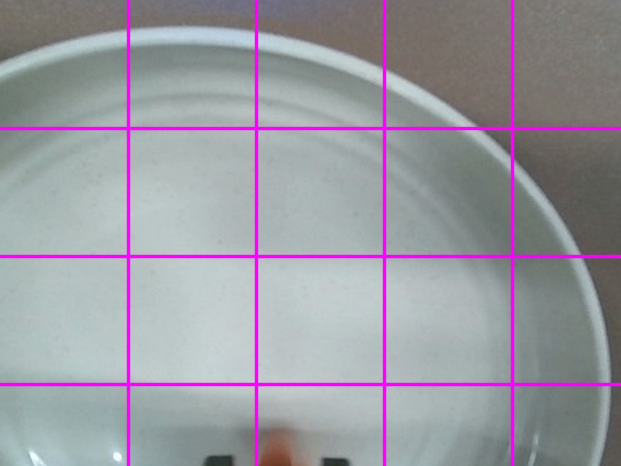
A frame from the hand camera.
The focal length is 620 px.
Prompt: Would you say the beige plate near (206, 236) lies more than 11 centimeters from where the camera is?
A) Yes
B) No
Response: A) Yes

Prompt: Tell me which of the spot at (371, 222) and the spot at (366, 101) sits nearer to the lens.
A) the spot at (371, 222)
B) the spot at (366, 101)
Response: B) the spot at (366, 101)

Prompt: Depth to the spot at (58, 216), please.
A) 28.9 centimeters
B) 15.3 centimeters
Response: B) 15.3 centimeters

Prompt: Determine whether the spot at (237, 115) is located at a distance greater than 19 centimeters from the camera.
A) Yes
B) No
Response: B) No

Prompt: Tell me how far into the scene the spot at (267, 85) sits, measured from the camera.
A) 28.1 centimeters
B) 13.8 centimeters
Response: B) 13.8 centimeters

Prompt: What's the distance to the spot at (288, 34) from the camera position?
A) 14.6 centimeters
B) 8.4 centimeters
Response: A) 14.6 centimeters

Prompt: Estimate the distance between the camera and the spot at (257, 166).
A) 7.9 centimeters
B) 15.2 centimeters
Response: B) 15.2 centimeters

